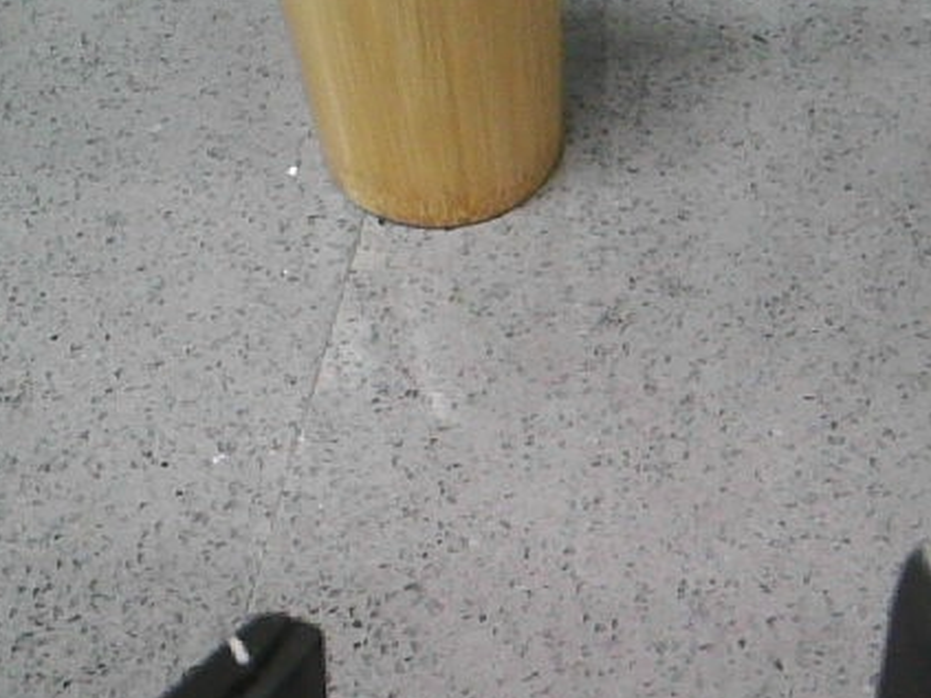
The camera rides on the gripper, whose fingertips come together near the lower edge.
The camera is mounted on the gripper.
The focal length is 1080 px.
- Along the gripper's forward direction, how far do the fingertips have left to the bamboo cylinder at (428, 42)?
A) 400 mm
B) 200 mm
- B
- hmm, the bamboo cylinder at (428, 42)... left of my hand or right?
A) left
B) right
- A
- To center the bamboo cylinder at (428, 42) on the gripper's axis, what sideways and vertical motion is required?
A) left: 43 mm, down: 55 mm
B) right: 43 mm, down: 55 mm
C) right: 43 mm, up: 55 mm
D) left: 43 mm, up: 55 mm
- D
